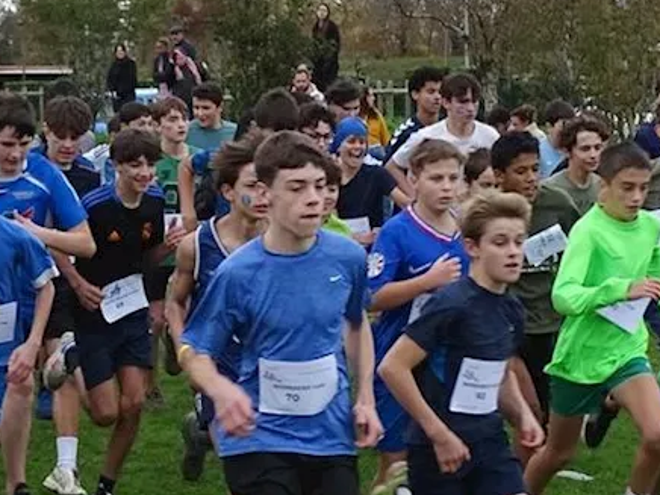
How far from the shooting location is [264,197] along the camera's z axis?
8.05 m

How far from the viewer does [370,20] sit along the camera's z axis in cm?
5809

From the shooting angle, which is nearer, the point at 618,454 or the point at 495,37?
the point at 618,454

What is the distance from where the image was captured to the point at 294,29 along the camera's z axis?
2891 cm

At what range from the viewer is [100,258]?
32.1 feet

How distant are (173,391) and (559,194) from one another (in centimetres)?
442

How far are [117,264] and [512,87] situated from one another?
64.8ft

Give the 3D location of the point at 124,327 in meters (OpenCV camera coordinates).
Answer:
(-1.00, 0.39, 9.82)

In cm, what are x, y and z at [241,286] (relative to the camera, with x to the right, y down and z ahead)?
(-27, 12, 618)

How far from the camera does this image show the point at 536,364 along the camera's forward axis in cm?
992

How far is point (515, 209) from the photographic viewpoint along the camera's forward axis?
22.5ft

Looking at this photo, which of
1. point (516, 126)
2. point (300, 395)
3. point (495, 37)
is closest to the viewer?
point (300, 395)

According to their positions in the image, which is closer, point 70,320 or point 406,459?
point 406,459

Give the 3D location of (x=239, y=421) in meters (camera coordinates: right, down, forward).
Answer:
(-0.26, 0.51, 5.93)

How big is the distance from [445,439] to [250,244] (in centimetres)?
89

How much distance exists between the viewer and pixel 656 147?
14.6 m

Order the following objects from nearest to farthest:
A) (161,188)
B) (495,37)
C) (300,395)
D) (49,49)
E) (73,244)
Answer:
(300,395)
(73,244)
(161,188)
(495,37)
(49,49)

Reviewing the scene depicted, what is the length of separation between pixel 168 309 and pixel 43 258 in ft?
4.52

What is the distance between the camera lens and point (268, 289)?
6178 mm

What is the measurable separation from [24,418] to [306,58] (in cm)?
1969

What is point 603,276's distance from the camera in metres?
8.16

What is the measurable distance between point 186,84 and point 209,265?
35.9ft
